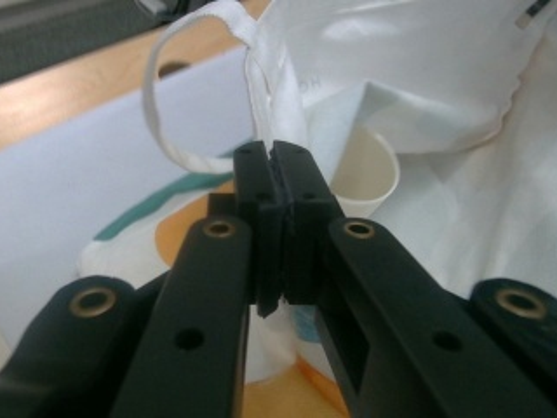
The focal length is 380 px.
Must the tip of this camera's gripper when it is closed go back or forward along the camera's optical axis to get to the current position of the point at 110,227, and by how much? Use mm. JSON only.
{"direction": "forward", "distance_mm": 179}

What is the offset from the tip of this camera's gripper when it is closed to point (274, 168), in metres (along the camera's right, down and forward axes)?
(0.004, -0.007, 0.000)

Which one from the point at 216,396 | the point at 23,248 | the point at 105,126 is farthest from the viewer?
the point at 105,126

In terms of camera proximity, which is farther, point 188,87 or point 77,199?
point 188,87

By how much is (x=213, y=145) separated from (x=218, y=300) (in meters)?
0.317

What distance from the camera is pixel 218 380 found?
0.158 feet

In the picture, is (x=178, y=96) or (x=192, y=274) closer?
(x=192, y=274)

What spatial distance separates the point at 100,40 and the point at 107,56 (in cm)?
115.2

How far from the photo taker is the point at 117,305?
0.200ft

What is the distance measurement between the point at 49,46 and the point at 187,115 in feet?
4.183

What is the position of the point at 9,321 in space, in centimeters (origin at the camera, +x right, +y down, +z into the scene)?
(-18.0, 7.5, 23.4)

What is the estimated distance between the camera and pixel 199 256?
71mm

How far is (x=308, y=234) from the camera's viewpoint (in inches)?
3.49

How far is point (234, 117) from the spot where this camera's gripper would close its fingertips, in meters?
0.302

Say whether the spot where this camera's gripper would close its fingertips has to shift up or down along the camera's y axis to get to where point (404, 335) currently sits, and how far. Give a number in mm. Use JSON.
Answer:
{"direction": "down", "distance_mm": 23}

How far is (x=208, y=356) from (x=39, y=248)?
275 mm

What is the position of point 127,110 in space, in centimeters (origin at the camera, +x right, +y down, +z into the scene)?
(-15.1, -9.8, 36.4)

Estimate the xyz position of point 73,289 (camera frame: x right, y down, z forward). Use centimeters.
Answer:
(-3.6, 1.4, 6.3)

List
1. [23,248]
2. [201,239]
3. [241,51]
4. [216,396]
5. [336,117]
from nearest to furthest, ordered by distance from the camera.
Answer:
[216,396] → [201,239] → [336,117] → [23,248] → [241,51]

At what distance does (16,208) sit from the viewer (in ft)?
0.918

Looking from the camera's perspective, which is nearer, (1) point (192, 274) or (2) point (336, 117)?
(1) point (192, 274)

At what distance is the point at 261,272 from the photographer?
90mm

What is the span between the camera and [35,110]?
0.361m

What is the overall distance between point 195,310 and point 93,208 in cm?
27.6

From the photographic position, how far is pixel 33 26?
1.325 m

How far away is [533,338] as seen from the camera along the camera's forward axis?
0.062 m

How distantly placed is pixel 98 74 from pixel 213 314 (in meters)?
0.437
